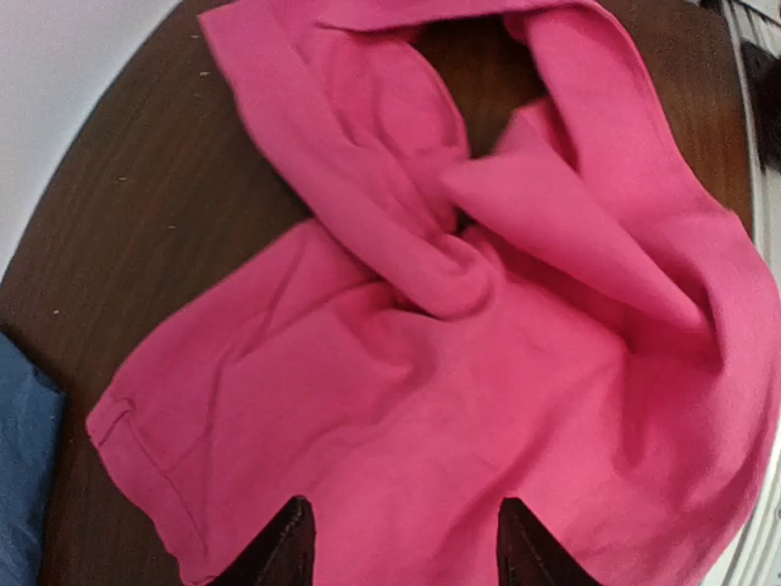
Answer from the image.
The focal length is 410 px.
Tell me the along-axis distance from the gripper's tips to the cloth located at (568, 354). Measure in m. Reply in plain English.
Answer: Depth-wise, along the approach, the cloth located at (568, 354) lies in front of the fingers by 0.141 m.
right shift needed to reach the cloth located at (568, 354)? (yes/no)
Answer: yes
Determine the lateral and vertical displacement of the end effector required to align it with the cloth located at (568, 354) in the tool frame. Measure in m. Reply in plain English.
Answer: The sideways and vertical offset from the gripper's axis to the cloth located at (568, 354) is 0.100 m to the right and 0.038 m down.
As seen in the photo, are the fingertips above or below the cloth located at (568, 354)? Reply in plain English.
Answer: In the photo, the fingertips are below the cloth located at (568, 354).
